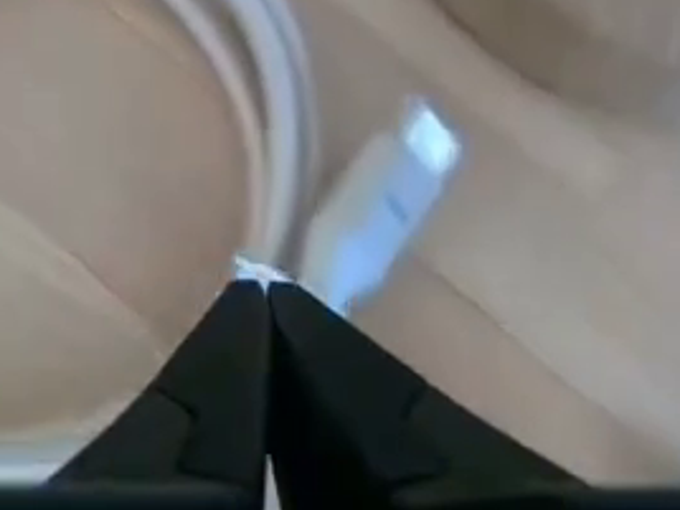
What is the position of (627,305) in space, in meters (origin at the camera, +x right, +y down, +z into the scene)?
(0.059, 0.010, 0.189)

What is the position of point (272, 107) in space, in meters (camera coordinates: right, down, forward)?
(-0.014, -0.030, 0.169)

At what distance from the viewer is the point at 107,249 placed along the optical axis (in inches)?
6.84

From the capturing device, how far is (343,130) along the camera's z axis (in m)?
0.181

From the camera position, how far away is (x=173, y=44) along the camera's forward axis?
0.579 ft

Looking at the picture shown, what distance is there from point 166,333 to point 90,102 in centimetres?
5.3

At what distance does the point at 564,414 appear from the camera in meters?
0.186

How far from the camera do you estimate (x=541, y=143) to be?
0.613 feet

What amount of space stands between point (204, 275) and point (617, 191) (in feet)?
0.296

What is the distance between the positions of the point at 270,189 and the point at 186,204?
2.0cm

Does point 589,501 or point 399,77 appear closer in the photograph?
point 589,501

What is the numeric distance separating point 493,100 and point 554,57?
0.015 meters

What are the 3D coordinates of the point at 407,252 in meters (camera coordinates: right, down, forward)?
(0.013, -0.001, 0.182)

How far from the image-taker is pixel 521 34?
17.7 cm

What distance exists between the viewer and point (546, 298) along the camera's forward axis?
7.34 inches

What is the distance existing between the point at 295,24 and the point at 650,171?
0.082 m

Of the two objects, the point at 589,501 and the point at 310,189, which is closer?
the point at 589,501

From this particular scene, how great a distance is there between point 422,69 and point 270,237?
0.051m

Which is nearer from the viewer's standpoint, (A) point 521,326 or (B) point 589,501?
(B) point 589,501

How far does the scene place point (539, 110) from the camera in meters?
0.187

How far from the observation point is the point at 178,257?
0.176 metres
